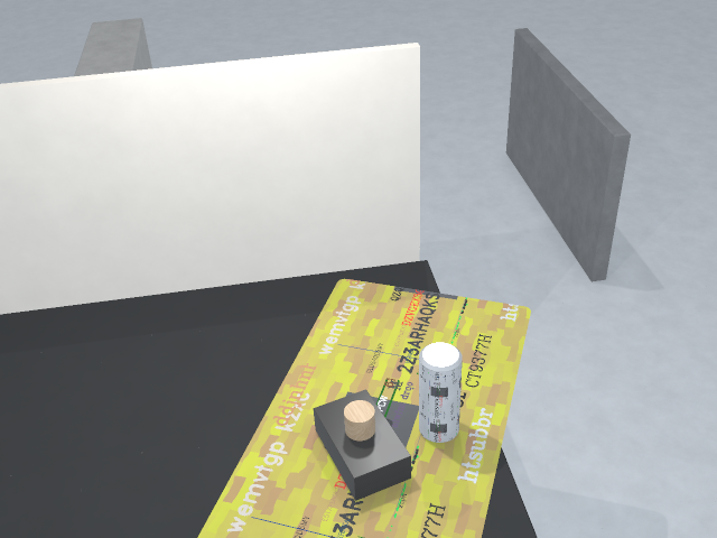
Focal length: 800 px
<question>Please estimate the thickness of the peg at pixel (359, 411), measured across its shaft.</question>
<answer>approx. 1.5 inches</answer>
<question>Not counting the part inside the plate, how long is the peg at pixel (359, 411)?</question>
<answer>approx. 1.3 inches</answer>
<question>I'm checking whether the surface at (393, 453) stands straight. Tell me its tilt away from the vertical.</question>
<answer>approx. 90°</answer>
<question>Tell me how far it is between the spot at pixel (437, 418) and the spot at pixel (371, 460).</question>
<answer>approx. 4.1 inches</answer>
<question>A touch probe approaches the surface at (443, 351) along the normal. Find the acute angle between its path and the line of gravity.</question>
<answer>approx. 0°</answer>
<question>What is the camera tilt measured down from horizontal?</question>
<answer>approx. 36°</answer>
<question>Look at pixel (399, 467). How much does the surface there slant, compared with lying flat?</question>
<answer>approx. 89°</answer>
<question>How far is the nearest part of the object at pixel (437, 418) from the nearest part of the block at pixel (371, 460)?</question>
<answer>approx. 1.7 inches</answer>
